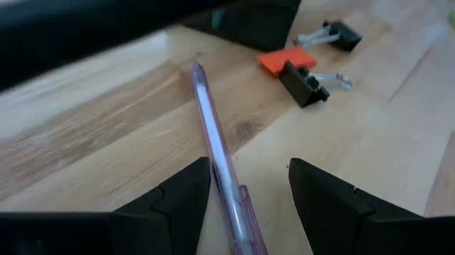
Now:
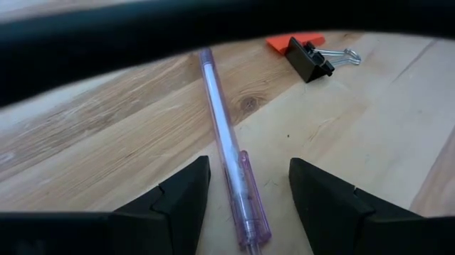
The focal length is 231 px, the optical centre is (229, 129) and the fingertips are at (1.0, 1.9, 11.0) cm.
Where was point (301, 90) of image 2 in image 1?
[297, 115]
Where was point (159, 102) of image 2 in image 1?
[148, 127]
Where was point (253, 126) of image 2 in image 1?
[251, 154]
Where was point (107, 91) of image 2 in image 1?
[87, 113]
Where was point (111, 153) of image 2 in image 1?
[91, 188]
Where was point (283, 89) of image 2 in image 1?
[279, 114]
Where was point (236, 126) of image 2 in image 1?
[232, 156]
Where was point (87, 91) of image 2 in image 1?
[62, 111]
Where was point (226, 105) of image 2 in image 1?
[221, 129]
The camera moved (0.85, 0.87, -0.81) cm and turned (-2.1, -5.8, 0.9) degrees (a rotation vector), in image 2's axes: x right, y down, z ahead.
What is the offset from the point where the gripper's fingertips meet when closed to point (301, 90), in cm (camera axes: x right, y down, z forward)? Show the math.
Same point in image 1: (297, 115)
Lens distortion: small
Corrected for the turn = (297, 115) rotated by (2.1, 5.8, -0.9) degrees = (323, 105)
Disparity in x = 323 − 301 = 22 px
Pixels from centre = 323 − 229 = 94 px
Depth = (focal length × move right − pixels from centre × move ahead) ÷ disparity = (231 × 0.85 − 94 × (-0.81)) ÷ 22 = (196.35 − (-76.14)) ÷ 22 = 272.49 ÷ 22 = 12.4 cm
Right of the camera = (x − centre x) × depth ÷ focal length = (301 − 229) × 12.4 ÷ 231 = 3.9 cm
Down from the camera = (y − centre y) × depth ÷ focal length = (90 − 129) × 12.4 ÷ 231 = -2.1 cm
Offset = (right, down, depth) − fingertips = (3.9, -2.1, 12.4) − (1.0, 1.9, 11.0) = (2.9, -4.0, 1.4) cm
Would the fingertips close on that exact spot? no
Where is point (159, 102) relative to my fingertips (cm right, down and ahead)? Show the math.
Same point in image 1: (148, 127)
Lens distortion: small
Corrected for the turn = (148, 127) rotated by (2.1, 5.8, -0.9) degrees = (173, 120)
Disparity in y = 120 − 102 = 18 px
Pixels from centre = 120 − 129 = -9 px
Depth = (focal length × move down − pixels from centre × move ahead) ÷ disparity = (231 × 0.87 − (-9) × (-0.81)) ÷ 18 = (200.97 − 7.29) ÷ 18 = 193.68 ÷ 18 = 10.8 cm
Right of the camera = (x − centre x) × depth ÷ focal length = (159 − 229) × 10.8 ÷ 231 = -3.3 cm
Down from the camera = (y − centre y) × depth ÷ focal length = (102 − 129) × 10.8 ÷ 231 = -1.3 cm
Offset = (right, down, depth) − fingertips = (-3.3, -1.3, 10.8) − (1.0, 1.9, 11.0) = (-4.3, -3.2, -0.2) cm
Would the fingertips close on that exact spot? no
